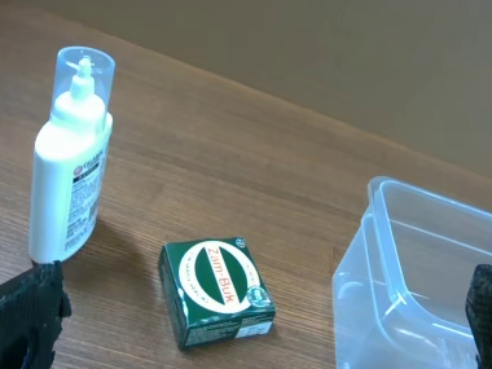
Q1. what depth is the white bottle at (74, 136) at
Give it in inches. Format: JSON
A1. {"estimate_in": 9.0}

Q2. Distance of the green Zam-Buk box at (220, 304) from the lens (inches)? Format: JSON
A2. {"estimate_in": 10.2}

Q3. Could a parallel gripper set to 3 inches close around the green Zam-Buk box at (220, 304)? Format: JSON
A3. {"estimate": true}

